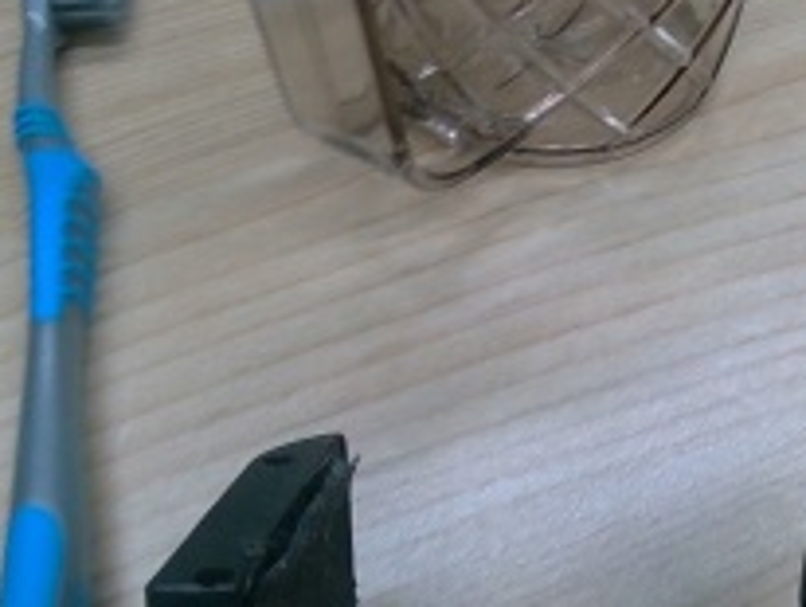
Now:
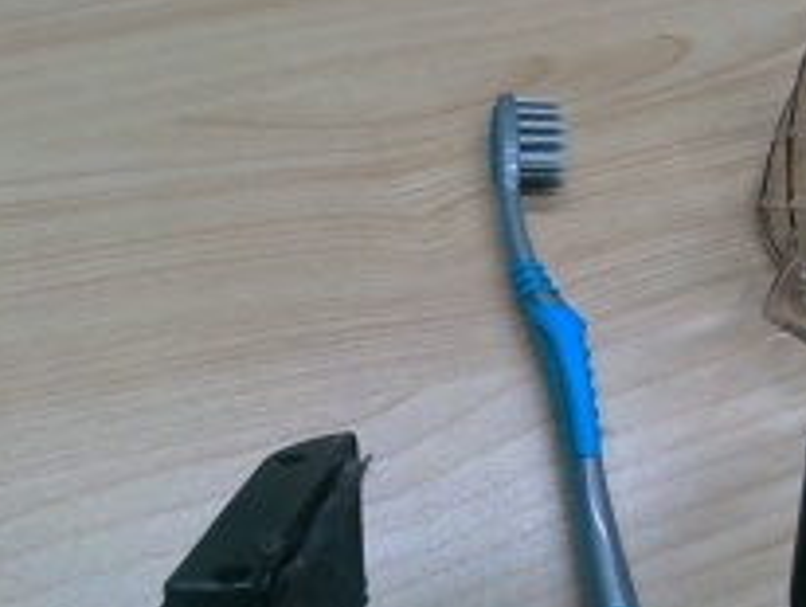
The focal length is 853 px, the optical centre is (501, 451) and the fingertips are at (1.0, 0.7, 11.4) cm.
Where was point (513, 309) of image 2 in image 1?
[22, 169]
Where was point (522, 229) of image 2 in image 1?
[50, 71]
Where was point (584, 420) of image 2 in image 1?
[48, 285]
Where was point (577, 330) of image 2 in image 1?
[72, 179]
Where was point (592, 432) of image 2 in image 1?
[59, 300]
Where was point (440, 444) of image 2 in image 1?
out of view
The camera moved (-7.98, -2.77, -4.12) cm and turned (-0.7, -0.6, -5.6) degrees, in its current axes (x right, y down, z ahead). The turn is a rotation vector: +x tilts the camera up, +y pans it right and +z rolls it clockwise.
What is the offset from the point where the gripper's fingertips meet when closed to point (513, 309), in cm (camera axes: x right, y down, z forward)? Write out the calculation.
Same point in image 1: (22, 169)
Lens distortion: small
Corrected for the turn = (22, 169) rotated by (0.7, 0.6, 5.6) degrees = (62, 114)
Parallax in x = 62 - 513 = -451 px
Pixels from centre = 62 - 501 = -439 px
Depth = (focal length × move right - pixels from centre × move ahead) / parallax = (853 × (-7.98) - (-439) × (-4.12)) / (-451) = (-6806.94 - 1808.68) / (-451) = -8615.62 / (-451) = 19.1 cm
Right of the camera = (x - centre x) × depth / focal length = (513 - 501) × 19.1 / 853 = 0.3 cm
Down from the camera = (y - centre y) × depth / focal length = (309 - 451) × 19.1 / 853 = -3.2 cm
Offset = (right, down, depth) - fingertips = (0.3, -3.2, 19.1) - (1.0, 0.7, 11.4) = (-0.7, -3.9, 7.7) cm
Between the fingers? no
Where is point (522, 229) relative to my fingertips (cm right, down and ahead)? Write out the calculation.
Same point in image 1: (50, 71)
Lens distortion: small
Corrected for the turn = (50, 71) rotated by (0.7, 0.6, 5.6) degrees = (98, 19)
Parallax in x = 98 - 522 = -424 px
Pixels from centre = 98 - 501 = -403 px
Depth = (focal length × move right - pixels from centre × move ahead) / parallax = (853 × (-7.98) - (-403) × (-4.12)) / (-424) = (-6806.94 - 1660.36) / (-424) = -8467.3 / (-424) = 20.0 cm
Right of the camera = (x - centre x) × depth / focal length = (522 - 501) × 20.0 / 853 = 0.5 cm
Down from the camera = (y - centre y) × depth / focal length = (229 - 451) × 20.0 / 853 = -5.2 cm
Offset = (right, down, depth) - fingertips = (0.5, -5.2, 20.0) - (1.0, 0.7, 11.4) = (-0.5, -5.9, 8.6) cm
Between the fingers? no
